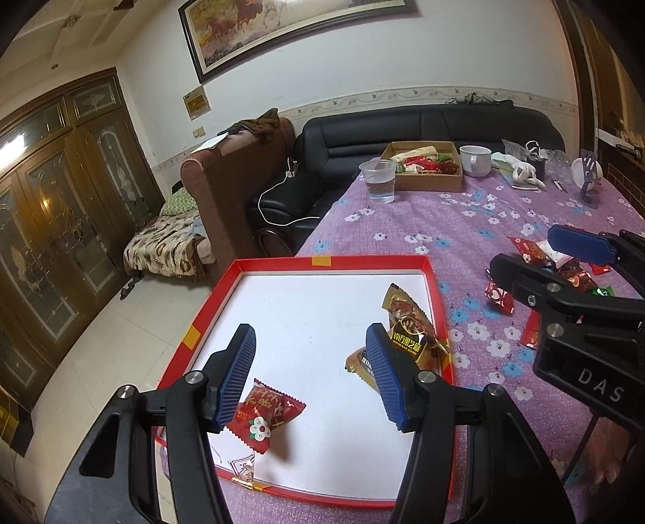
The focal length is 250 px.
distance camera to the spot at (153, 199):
269 cm.
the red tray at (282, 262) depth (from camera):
33 cm.
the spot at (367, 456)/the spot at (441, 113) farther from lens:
The spot at (441, 113).
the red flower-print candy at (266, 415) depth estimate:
16 cm.
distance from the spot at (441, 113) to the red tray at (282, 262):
149 cm.
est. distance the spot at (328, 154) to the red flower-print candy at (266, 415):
162 cm.
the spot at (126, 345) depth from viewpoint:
146 cm.
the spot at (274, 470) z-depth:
15 cm.
